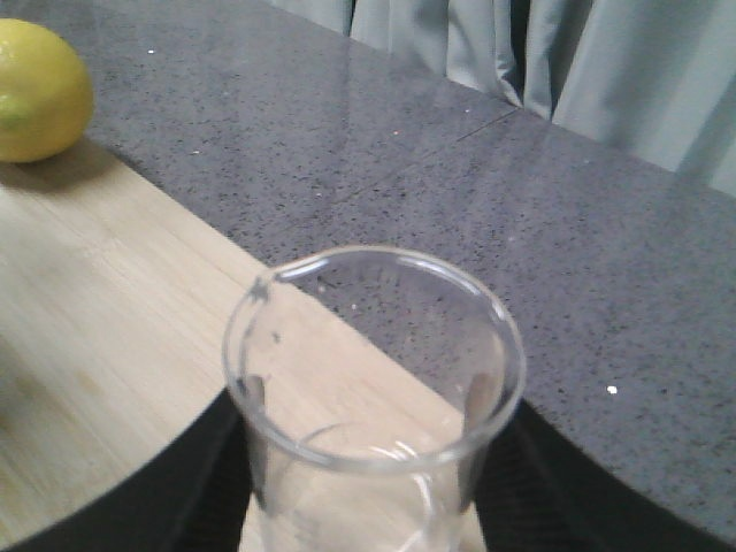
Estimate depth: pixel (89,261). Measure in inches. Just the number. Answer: 9
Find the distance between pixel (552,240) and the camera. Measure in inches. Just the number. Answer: 13
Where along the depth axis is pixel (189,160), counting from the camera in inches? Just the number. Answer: 13
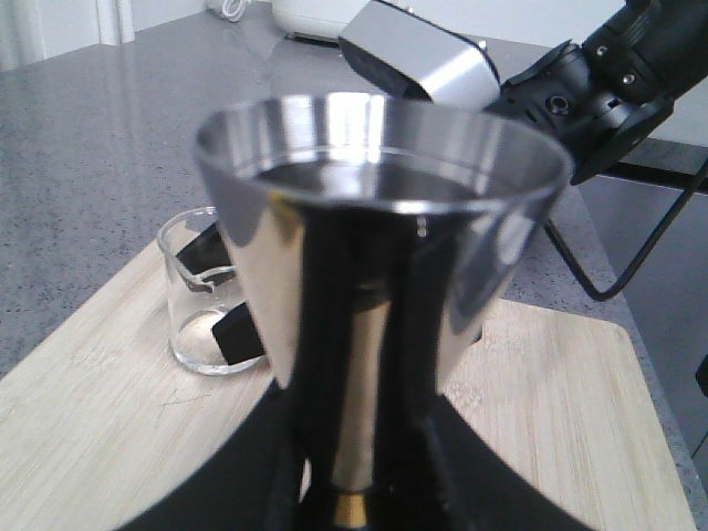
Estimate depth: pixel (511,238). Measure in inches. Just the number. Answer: 3
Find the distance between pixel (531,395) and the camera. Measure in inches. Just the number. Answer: 10
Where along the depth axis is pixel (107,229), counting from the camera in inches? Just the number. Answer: 14
